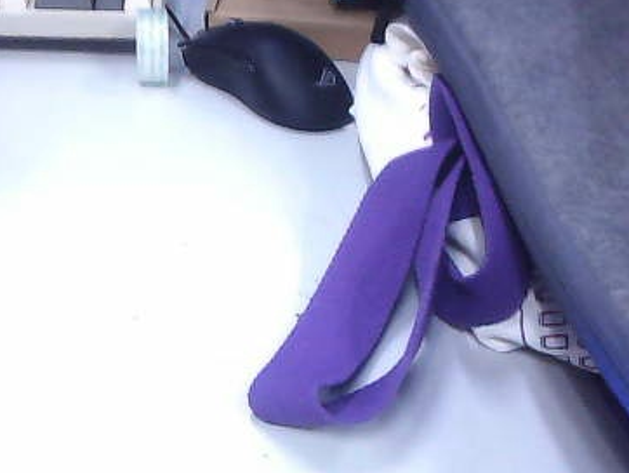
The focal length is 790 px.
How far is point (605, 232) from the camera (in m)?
0.266
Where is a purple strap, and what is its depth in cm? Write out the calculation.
Pixel: (395, 240)
Edge pixels: (340, 242), (478, 324)
Apparent size = sqrt((478 - 340)^2 + (324 - 242)^2) = 161 px
Actual size: about 6.5 cm
Distance = focal length * actual size / apparent size = 790 * 6.5 / 161 = 31.9 cm
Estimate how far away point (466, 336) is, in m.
0.325
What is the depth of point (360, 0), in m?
0.559
